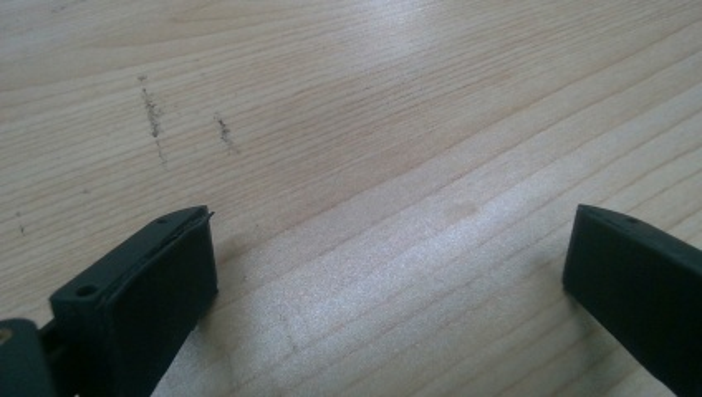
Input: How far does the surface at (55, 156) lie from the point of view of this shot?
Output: Around 11.5 cm
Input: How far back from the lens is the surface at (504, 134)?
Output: Around 11.7 cm
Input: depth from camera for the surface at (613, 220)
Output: Around 7.5 cm
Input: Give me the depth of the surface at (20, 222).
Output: Around 10.5 cm
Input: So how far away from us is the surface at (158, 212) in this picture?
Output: Around 10.6 cm
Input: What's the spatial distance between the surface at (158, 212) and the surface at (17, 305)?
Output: Around 4.1 cm
